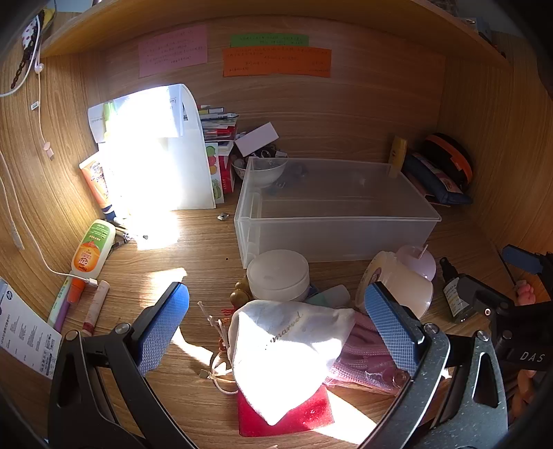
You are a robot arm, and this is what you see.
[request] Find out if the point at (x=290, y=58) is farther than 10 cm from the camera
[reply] Yes
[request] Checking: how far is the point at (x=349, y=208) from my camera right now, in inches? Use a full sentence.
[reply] The depth of the point at (x=349, y=208) is 13.8 in.
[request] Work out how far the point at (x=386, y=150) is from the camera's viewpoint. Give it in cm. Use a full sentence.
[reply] The point at (x=386, y=150) has a depth from the camera of 44.9 cm.
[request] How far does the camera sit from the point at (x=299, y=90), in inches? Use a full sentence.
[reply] From the lens, the point at (x=299, y=90) is about 14.0 in away.
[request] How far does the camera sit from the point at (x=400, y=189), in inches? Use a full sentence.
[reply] The depth of the point at (x=400, y=189) is 12.0 in.
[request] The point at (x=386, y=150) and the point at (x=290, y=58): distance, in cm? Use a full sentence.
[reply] The straight-line distance between the point at (x=386, y=150) and the point at (x=290, y=58) is 31.1 cm.
